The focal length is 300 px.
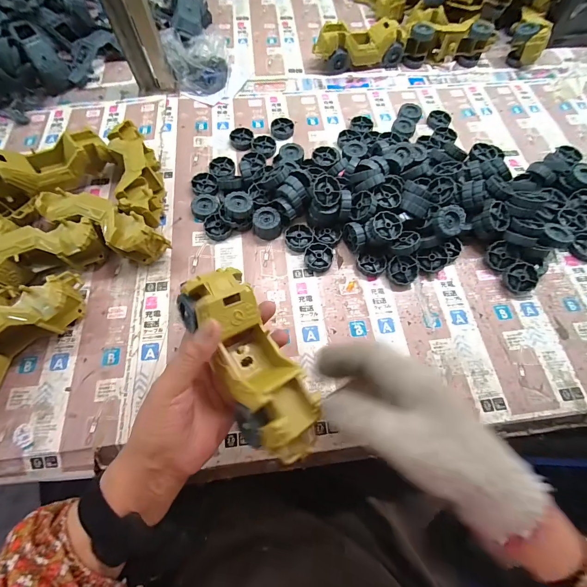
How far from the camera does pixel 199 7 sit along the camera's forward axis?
1.882ft

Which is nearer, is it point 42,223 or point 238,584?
point 238,584

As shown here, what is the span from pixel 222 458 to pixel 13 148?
0.614 metres

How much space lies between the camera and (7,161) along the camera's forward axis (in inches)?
15.04

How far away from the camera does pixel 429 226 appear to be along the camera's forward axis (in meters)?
0.404

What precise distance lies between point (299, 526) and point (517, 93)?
81.0 cm

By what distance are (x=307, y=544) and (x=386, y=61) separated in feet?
2.590

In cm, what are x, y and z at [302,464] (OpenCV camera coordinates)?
(0.9, 18.4, 32.6)

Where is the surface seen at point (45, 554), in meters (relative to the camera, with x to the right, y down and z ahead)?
(-0.172, 0.181, 0.211)

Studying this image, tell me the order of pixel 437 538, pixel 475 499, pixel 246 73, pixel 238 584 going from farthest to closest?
pixel 246 73 → pixel 437 538 → pixel 238 584 → pixel 475 499

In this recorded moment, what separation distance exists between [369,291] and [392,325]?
0.173 feet

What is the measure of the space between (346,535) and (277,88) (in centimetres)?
70.1

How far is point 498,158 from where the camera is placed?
1.544 ft

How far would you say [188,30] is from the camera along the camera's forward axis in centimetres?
57.1

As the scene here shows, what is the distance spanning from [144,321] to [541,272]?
0.519m

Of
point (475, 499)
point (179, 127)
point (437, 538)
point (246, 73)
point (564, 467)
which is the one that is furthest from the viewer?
point (564, 467)

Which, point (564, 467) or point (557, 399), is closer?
point (557, 399)

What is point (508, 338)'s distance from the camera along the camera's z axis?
0.376 meters

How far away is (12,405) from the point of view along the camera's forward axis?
34.0 centimetres

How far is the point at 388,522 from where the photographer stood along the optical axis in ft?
1.190

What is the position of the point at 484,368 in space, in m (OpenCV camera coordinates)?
(0.228, 0.089, 0.362)

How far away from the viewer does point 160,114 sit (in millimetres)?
523

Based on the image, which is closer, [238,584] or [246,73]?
[238,584]
